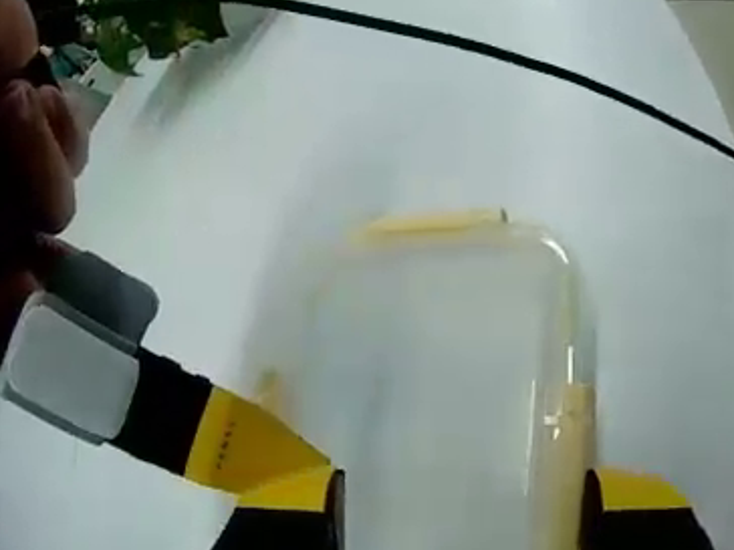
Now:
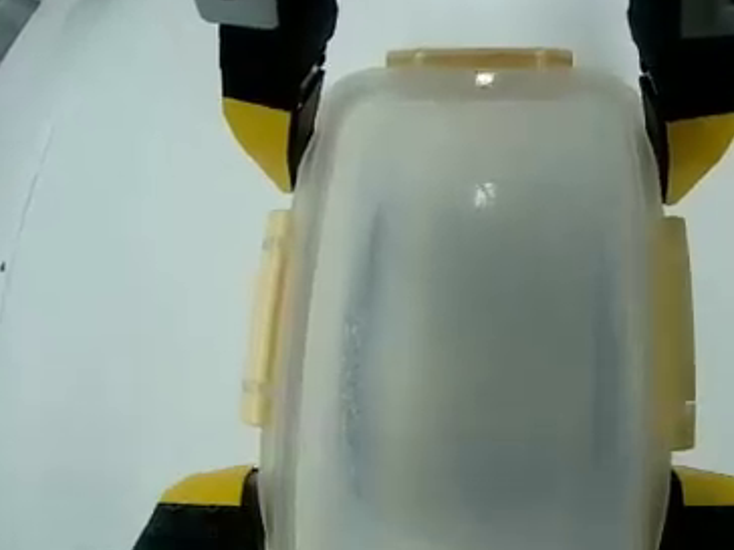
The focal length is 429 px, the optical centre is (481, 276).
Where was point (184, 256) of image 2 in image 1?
hidden
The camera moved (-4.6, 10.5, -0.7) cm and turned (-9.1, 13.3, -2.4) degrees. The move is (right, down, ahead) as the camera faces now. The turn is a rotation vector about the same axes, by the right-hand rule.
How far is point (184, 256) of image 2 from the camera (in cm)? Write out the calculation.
In image 1: hidden, so can't triangulate
Depth by eye ≈ 19.4 cm
